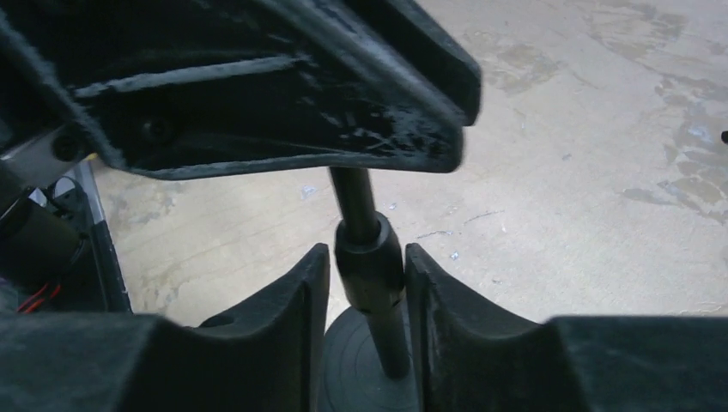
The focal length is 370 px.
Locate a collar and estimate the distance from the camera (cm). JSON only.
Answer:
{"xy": [369, 268], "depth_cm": 12.3}

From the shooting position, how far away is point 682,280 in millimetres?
240

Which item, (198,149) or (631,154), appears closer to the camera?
(198,149)

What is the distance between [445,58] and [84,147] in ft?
0.283

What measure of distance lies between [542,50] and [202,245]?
416 millimetres

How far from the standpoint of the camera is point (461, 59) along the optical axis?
0.247 feet

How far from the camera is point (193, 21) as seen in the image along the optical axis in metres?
0.068

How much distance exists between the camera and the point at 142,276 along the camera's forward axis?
33.0 cm

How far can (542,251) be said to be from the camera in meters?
0.271

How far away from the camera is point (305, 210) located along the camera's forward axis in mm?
340

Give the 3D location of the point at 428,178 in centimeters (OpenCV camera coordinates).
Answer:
(5.2, -3.1, 33.5)

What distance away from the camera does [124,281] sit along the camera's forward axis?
33.1cm

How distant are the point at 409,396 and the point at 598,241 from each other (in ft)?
0.569

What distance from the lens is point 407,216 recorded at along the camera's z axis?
0.314 meters

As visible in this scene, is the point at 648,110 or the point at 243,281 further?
the point at 648,110

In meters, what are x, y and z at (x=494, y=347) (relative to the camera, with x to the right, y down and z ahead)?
(0.015, 0.017, 0.045)

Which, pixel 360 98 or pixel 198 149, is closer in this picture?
pixel 360 98

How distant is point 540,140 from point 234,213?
0.957 feet
